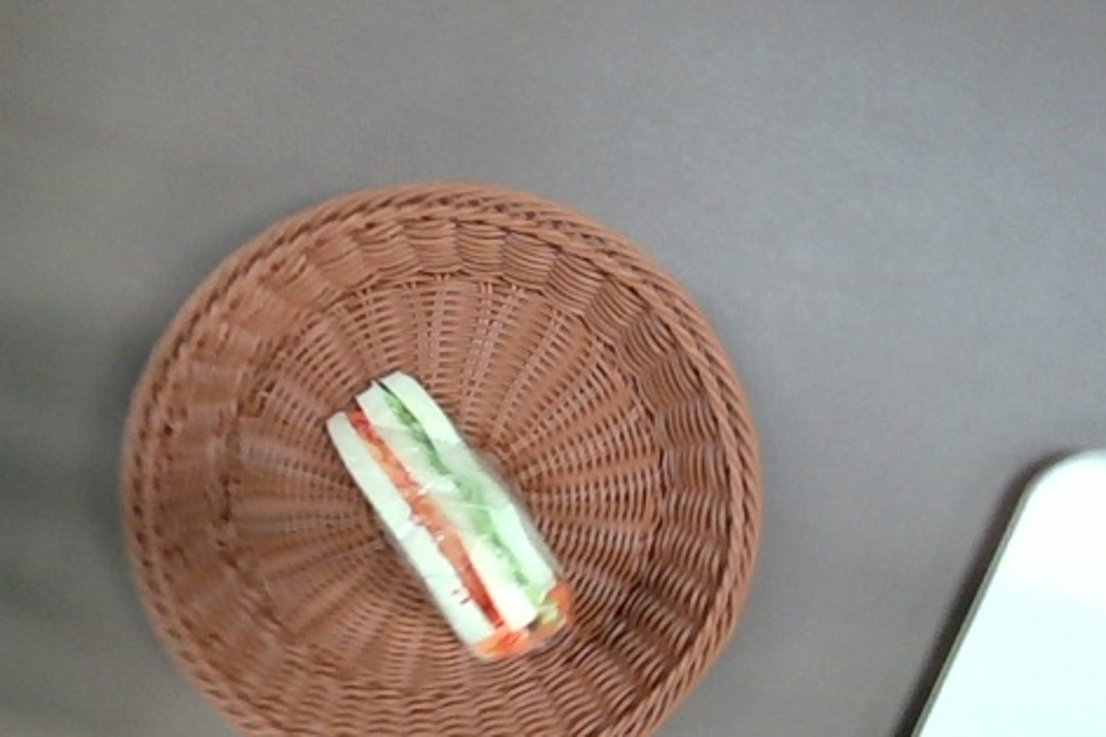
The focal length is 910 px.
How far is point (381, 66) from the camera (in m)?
0.419
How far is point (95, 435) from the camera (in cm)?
46.7
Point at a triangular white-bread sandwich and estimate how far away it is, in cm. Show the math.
Location: (461, 531)
Edge pixels: (401, 551), (500, 485)
Apparent size = sqrt((500 - 401)^2 + (551 - 485)^2) = 119 px
Real size ≈ 5.0 cm
Depth = focal length * real size / apparent size = 910 * 5.0 / 119 = 38.2 cm
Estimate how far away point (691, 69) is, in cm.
41.5
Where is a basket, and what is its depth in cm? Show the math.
Location: (576, 367)
Edge pixels: (123, 494), (759, 494)
Apparent size = 759 - 123 = 636 px
Real size ≈ 28.8 cm
Depth = focal length * real size / apparent size = 910 * 28.8 / 636 = 41.2 cm
